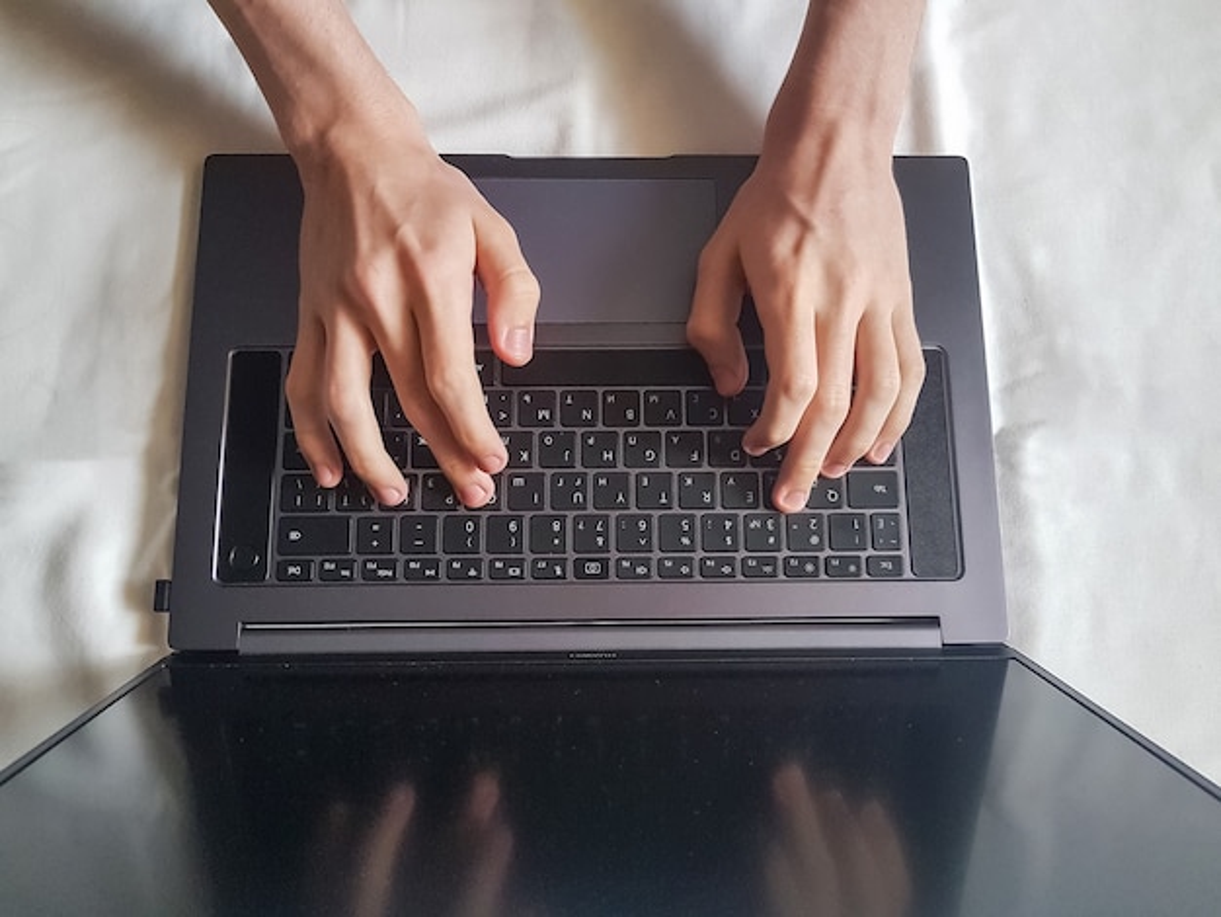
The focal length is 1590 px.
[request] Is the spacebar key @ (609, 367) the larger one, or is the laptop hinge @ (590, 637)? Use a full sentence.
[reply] Taking the spacebar key @ (609, 367) and the laptop hinge @ (590, 637) at their real sizes, the bigger is the laptop hinge.
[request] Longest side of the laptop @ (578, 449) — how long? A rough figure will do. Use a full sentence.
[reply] End to end, the laptop @ (578, 449) spans about 14 inches.
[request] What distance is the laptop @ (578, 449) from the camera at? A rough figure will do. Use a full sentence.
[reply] The distance from the camera to the laptop @ (578, 449) is 27 inches.
